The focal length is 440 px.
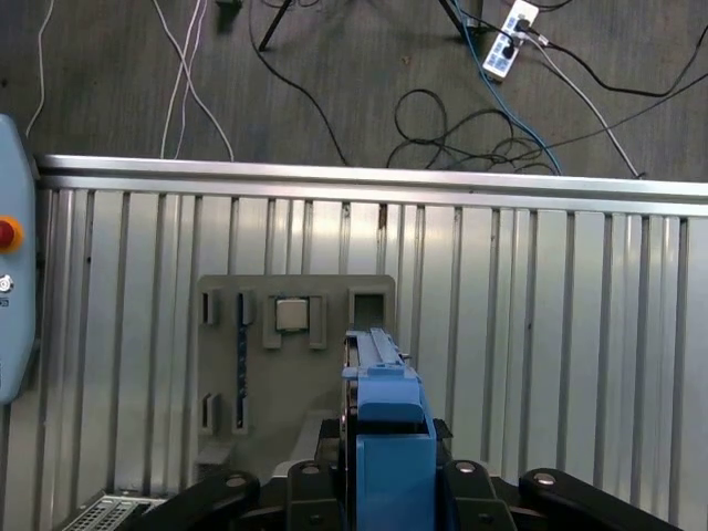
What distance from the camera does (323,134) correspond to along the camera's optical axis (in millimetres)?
1315

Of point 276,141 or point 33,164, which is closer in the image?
point 33,164

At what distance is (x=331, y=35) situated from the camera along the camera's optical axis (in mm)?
1317

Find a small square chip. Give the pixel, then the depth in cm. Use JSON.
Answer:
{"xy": [290, 315], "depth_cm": 45.0}

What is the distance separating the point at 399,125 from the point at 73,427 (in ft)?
3.697

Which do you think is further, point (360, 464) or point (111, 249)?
point (111, 249)

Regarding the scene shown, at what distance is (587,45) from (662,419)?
4.146ft

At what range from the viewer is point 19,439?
471 millimetres

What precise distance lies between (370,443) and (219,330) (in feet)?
1.219

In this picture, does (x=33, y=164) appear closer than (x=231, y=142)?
Yes

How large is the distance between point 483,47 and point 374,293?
1169 millimetres

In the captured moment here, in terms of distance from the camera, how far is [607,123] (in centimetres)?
131.2

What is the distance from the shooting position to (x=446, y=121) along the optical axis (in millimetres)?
1309

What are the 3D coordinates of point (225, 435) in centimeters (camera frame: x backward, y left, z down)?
(-45.8, 13.2, 17.3)

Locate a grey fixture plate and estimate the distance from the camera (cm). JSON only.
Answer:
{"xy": [256, 387], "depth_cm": 45.9}

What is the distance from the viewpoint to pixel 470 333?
0.464 m

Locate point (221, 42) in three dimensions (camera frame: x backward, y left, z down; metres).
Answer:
(-1.328, 0.395, -0.695)

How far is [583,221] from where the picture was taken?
0.463 m

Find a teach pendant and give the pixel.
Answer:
(12, 278)

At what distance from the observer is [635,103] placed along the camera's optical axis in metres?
1.316
